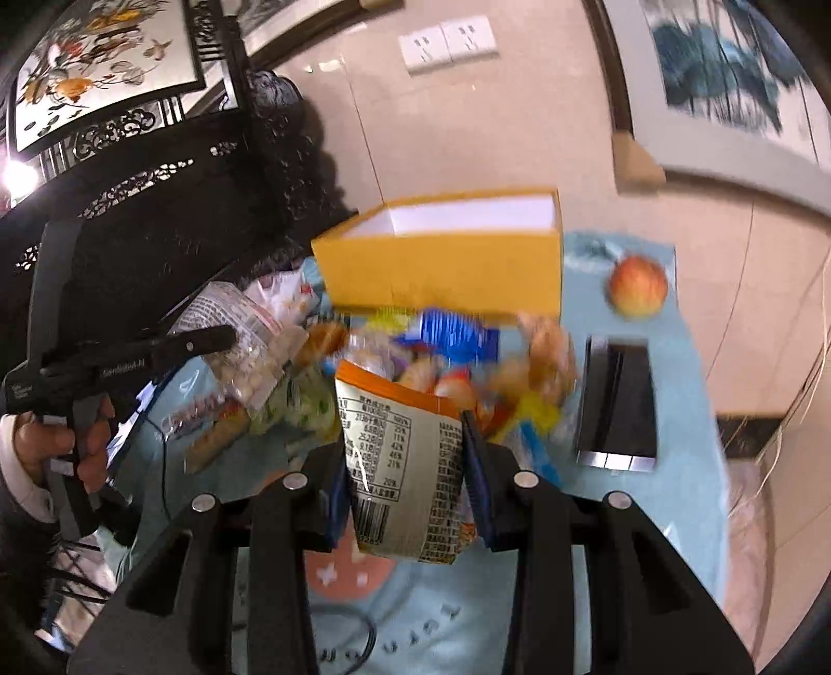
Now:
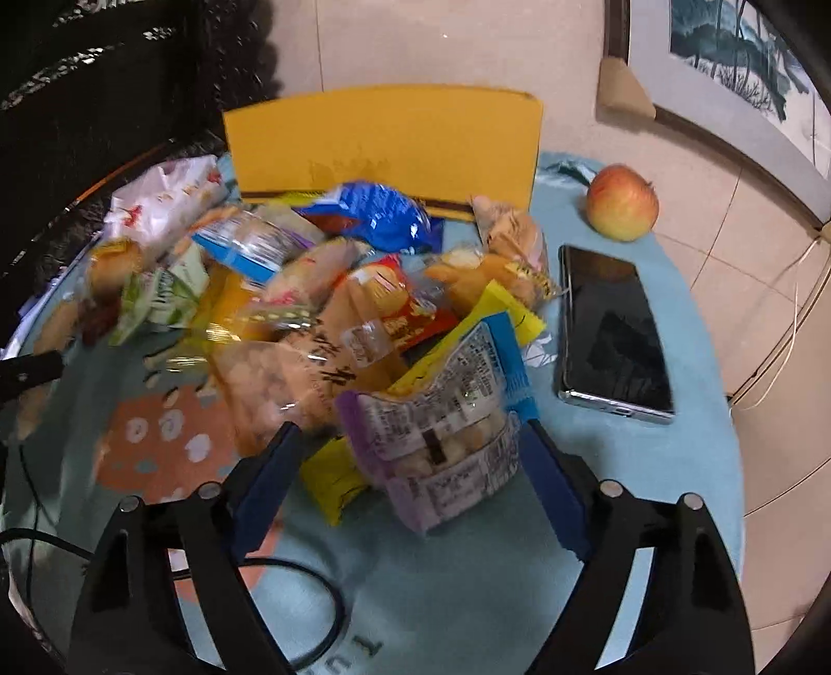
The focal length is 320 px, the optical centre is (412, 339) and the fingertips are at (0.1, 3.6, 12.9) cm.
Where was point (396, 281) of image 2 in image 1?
[467, 391]
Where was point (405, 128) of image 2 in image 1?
[460, 261]
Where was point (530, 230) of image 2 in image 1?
[558, 341]
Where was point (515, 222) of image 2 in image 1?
[547, 335]
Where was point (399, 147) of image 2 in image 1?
[457, 272]
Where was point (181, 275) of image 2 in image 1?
[305, 384]
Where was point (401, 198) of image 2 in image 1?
[465, 322]
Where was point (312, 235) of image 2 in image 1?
[406, 355]
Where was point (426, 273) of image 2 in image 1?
[487, 385]
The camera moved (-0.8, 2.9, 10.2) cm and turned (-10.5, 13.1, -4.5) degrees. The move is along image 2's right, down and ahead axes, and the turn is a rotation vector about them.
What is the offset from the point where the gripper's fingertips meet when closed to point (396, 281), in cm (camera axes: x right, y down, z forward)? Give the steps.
In image 1: (467, 391)
Lens distortion: small
With the camera's turn undone = (467, 391) rotated by (10.5, -13.1, 4.5) degrees = (391, 333)
Parallax in y = 333 − 281 = 52 px
Pixels from centre = 333 − 339 = -6 px
Depth = (focal length × move down − pixels from centre × move ahead) / parallax = (320 × 2.9 − (-6) × 10.2) / 52 = (928 − (-61.2)) / 52 = 989.2 / 52 = 19.0 cm
Right of the camera = (x − centre x) × depth / focal length = (396 − 412) × 19.0 / 320 = -0.9 cm
Down from the camera = (y − centre y) × depth / focal length = (281 − 339) × 19.0 / 320 = -3.4 cm
Offset = (right, down, depth) − fingertips = (-0.9, -3.4, 19.0) − (0.1, 3.6, 12.9) = (-1.0, -7.0, 6.1) cm
Would closing now pinch that exact spot? no
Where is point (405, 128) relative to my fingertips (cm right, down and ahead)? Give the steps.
In image 1: (460, 261)
Lens distortion: too large to triangulate
Depth ≈ 21.9 cm
Right of the camera ≈ -0.6 cm
Down from the camera ≈ -17.2 cm
Offset = (right, down, depth) − fingertips = (-0.6, -17.2, 21.9) − (0.1, 3.6, 12.9) = (-0.7, -20.8, 9.0) cm
Would closing now pinch that exact spot? no
